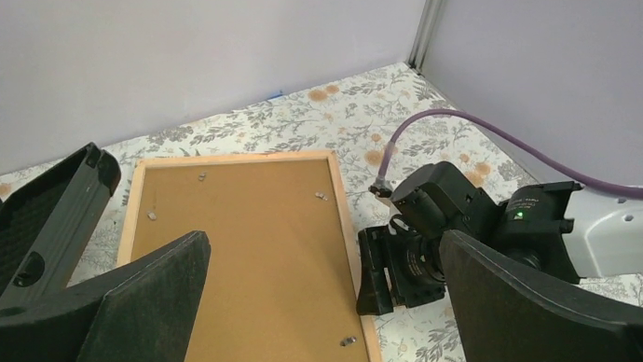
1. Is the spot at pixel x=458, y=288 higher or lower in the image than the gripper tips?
lower
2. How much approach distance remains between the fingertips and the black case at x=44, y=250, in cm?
10.9
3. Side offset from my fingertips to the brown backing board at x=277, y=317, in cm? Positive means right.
-7.2
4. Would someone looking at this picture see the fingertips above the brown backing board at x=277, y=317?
yes
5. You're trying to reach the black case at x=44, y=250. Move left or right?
left
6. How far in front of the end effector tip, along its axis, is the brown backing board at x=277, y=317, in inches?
4.9
